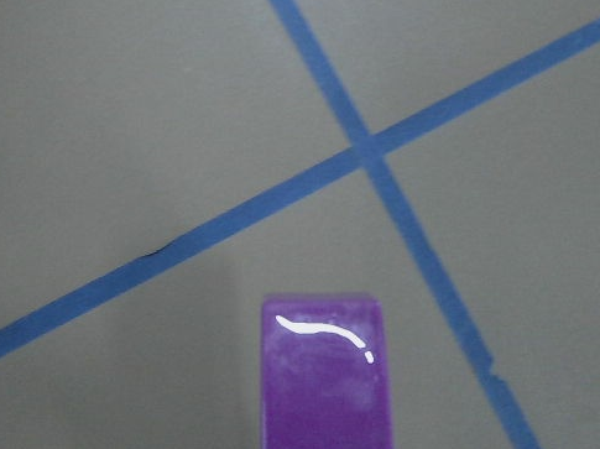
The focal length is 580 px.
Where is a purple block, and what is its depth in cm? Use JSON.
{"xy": [325, 397], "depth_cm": 14.3}
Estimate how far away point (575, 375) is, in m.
0.229
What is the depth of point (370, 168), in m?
0.243
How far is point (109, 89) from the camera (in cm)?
24.5
